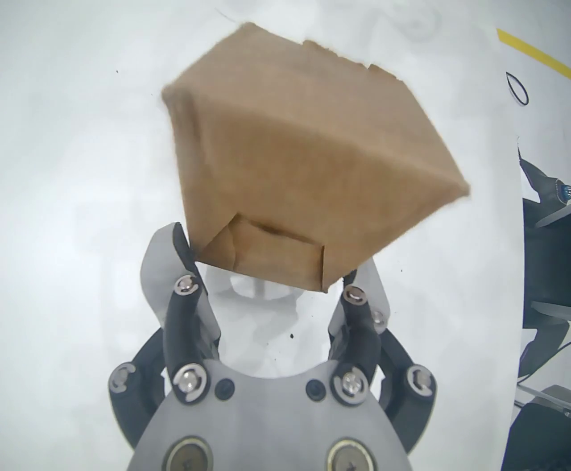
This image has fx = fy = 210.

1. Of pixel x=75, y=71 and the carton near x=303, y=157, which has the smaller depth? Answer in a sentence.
Between pixel x=75, y=71 and the carton near x=303, y=157, the one that comes first in depth is the carton near x=303, y=157.
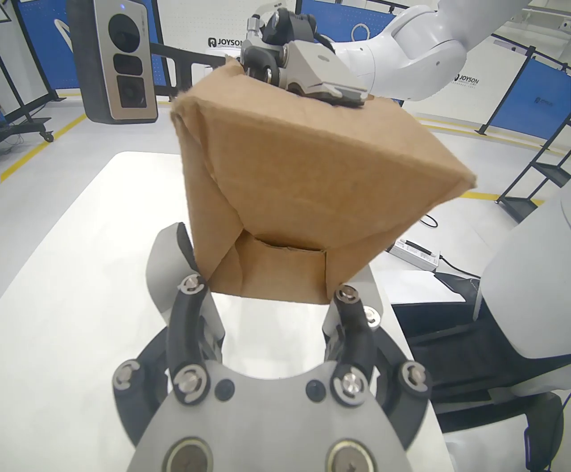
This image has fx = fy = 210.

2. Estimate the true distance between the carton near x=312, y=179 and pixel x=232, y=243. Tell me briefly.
Straight-line distance, the carton near x=312, y=179 to pixel x=232, y=243: 4.0 cm.
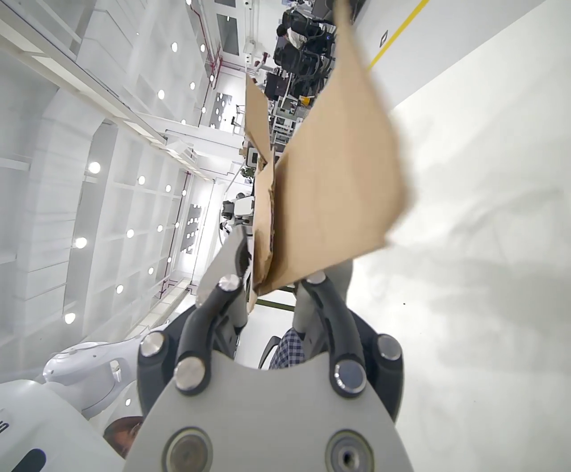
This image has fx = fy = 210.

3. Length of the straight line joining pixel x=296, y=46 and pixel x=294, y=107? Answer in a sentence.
In the real scene, pixel x=296, y=46 and pixel x=294, y=107 are separated by 93.7 cm, point to point.
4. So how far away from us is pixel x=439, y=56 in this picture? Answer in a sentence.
The camera sees pixel x=439, y=56 at a depth of 109.2 cm.
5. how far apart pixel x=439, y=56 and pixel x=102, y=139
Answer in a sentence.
The actual distance between pixel x=439, y=56 and pixel x=102, y=139 is close to 554.6 cm.
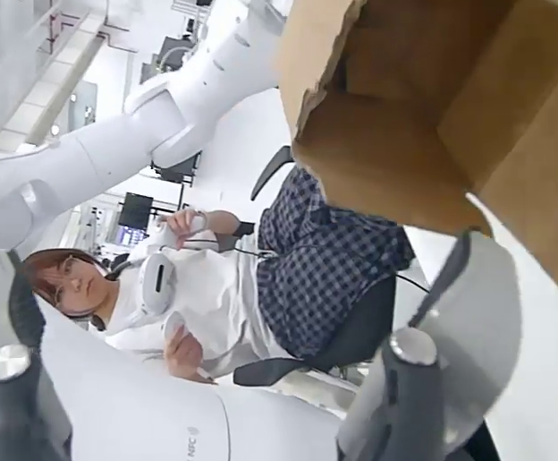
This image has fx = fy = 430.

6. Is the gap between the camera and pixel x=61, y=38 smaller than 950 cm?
yes
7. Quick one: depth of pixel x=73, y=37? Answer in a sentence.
The depth of pixel x=73, y=37 is 590.7 cm.
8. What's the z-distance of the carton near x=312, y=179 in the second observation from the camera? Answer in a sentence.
The distance from the camera to the carton near x=312, y=179 in the second observation comes out to 5.8 cm.
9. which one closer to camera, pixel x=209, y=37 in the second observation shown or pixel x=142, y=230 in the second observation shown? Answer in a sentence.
Comparing how far pixel x=209, y=37 in the second observation shown and pixel x=142, y=230 in the second observation shown are from the camera, the nearer is pixel x=142, y=230 in the second observation shown.
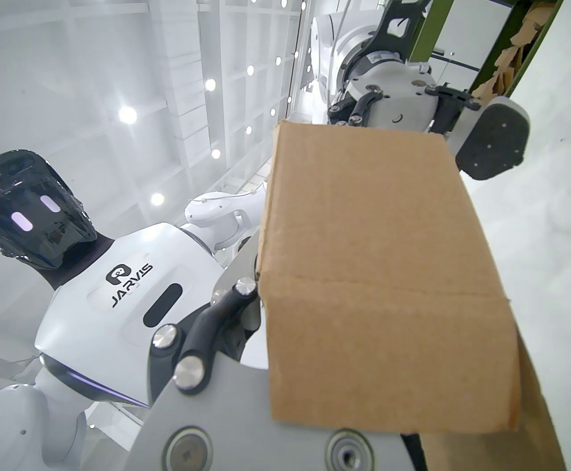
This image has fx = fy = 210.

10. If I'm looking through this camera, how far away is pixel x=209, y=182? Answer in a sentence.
Relative to the camera, pixel x=209, y=182 sits at a depth of 514.0 cm.
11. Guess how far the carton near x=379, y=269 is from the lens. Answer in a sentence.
The carton near x=379, y=269 is at a depth of 5.9 cm.
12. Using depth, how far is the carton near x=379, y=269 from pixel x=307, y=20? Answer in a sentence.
The direct distance between the carton near x=379, y=269 and pixel x=307, y=20 works out to 770.2 cm.
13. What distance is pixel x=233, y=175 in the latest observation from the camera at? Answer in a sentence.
Pixel x=233, y=175 in the latest observation sits 557.8 cm from the camera.
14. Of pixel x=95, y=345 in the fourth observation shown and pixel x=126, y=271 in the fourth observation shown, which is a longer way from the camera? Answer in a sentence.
From the camera's viewpoint, the farther of pixel x=95, y=345 in the fourth observation shown and pixel x=126, y=271 in the fourth observation shown is pixel x=126, y=271 in the fourth observation shown.
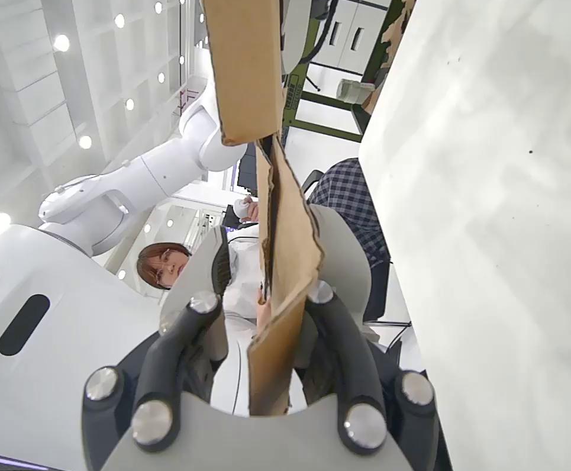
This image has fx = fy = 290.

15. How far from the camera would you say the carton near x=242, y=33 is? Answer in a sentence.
In camera coordinates, the carton near x=242, y=33 has a depth of 8.3 cm.
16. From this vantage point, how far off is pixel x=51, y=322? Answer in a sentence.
The camera is separated from pixel x=51, y=322 by 29.5 cm.
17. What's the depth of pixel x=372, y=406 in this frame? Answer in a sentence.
The image puts pixel x=372, y=406 at a depth of 6.3 cm.
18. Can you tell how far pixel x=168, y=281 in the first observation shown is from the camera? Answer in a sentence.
Along the camera's viewing axis, pixel x=168, y=281 in the first observation shown is 8.5 cm out.
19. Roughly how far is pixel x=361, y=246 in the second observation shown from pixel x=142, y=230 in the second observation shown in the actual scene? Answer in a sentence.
Pixel x=361, y=246 in the second observation shown and pixel x=142, y=230 in the second observation shown sit about 41.2 cm from each other.
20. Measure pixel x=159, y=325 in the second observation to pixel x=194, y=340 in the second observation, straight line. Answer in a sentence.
Measured in 3D, the distance from pixel x=159, y=325 in the second observation to pixel x=194, y=340 in the second observation is 25.7 cm.
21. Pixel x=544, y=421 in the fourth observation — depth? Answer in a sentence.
From the lens, pixel x=544, y=421 in the fourth observation is about 32.9 cm away.
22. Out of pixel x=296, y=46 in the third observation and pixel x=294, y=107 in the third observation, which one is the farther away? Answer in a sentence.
Comparing pixel x=294, y=107 in the third observation and pixel x=296, y=46 in the third observation, the more distant object is pixel x=294, y=107 in the third observation.
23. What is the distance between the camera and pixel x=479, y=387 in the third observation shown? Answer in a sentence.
The distance between the lens and pixel x=479, y=387 in the third observation shown is 18.2 cm.
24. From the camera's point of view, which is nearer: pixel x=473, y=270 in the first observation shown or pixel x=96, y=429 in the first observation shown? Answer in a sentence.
In the comparison between pixel x=473, y=270 in the first observation shown and pixel x=96, y=429 in the first observation shown, the closer to the camera is pixel x=96, y=429 in the first observation shown.
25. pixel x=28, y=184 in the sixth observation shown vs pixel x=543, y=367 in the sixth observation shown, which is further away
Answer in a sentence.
When pixel x=28, y=184 in the sixth observation shown and pixel x=543, y=367 in the sixth observation shown are compared by camera distance, the farther is pixel x=28, y=184 in the sixth observation shown.
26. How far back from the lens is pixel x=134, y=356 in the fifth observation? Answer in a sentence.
Along the camera's viewing axis, pixel x=134, y=356 in the fifth observation is 27.3 cm out.
